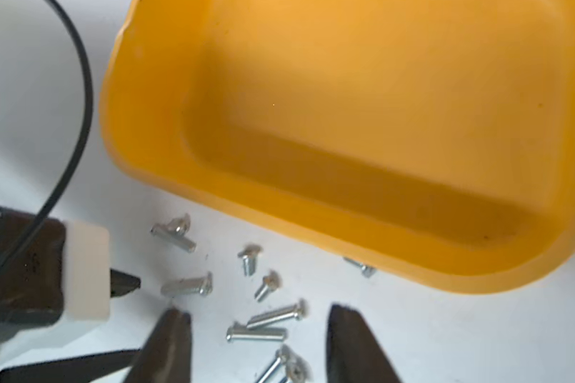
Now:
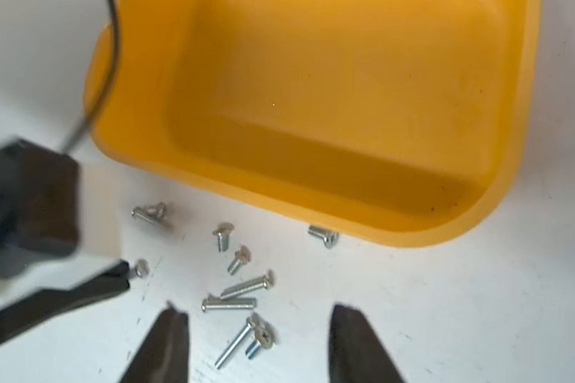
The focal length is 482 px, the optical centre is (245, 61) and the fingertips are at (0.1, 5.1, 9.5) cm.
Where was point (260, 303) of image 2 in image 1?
[290, 335]
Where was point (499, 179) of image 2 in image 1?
out of view
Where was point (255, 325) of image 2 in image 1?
[286, 359]
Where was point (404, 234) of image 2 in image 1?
[457, 276]
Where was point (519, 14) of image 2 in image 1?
out of view
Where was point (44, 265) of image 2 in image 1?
[31, 331]
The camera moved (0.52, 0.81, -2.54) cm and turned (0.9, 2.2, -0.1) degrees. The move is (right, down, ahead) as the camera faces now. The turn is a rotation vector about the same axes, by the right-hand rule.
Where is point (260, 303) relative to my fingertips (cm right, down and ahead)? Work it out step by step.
In image 1: (290, 335)
Lens distortion: small
With the camera's turn undone = (290, 335) rotated by (-0.9, -2.2, 0.1) degrees = (271, 344)
Parallax in y = 344 - 303 = 41 px
Pixels from centre = 344 - 61 = 283 px
Depth = (focal length * move down - pixels from centre * move ahead) / parallax = (482 * 0.81 - 283 * (-2.54)) / 41 = (390.42 - (-718.82)) / 41 = 1109.24 / 41 = 27.1 cm
Right of the camera ≈ 0.8 cm
Down from the camera ≈ 12.7 cm
Offset = (right, down, depth) - fingertips = (0.8, 12.7, 27.1) - (0.1, 5.1, 9.5) = (0.7, 7.6, 17.6) cm
Would the fingertips close on that exact spot? no
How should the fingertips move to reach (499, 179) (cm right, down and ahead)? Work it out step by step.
In image 1: out of view, so can't triangulate
Depth by eye ≈ 19.1 cm
Right of the camera ≈ 10.1 cm
Down from the camera ≈ 4.4 cm
Offset = (right, down, depth) - fingertips = (10.1, 4.4, 19.1) - (0.1, 5.1, 9.5) = (10.0, -0.7, 9.6) cm
Would the fingertips close on that exact spot? no
